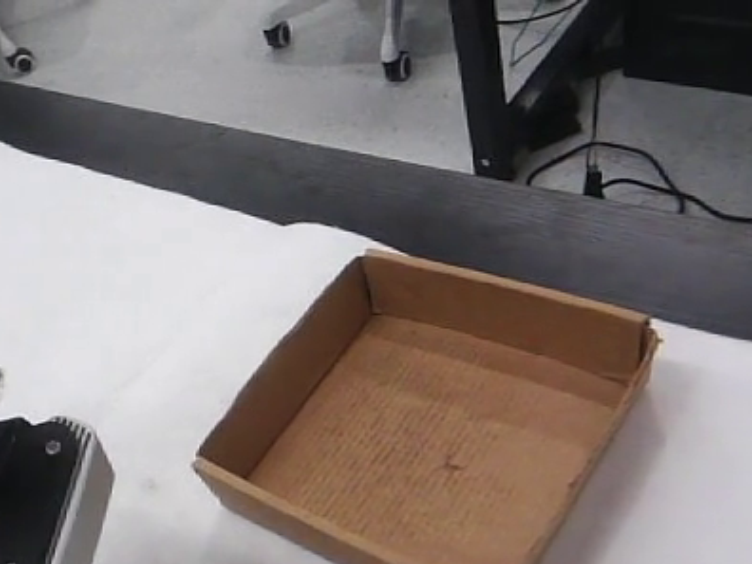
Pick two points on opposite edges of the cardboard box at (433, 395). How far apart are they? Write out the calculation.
Real size ≈ 15.8 cm
Endpoints: (338, 561), (500, 280)
Apparent size = √((500 − 338)² + (561 − 280)²) = 324 px
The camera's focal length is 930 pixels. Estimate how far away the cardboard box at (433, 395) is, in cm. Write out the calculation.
Distance = focal length × real size ÷ apparent size = 930 × 15.8 ÷ 324 = 45.4 cm
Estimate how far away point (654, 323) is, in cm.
46.0
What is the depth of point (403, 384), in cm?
47.7
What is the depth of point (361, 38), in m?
2.067
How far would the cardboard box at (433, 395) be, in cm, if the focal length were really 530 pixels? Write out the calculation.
Distance = focal length × real size ÷ apparent size = 530 × 15.8 ÷ 324 = 25.8 cm
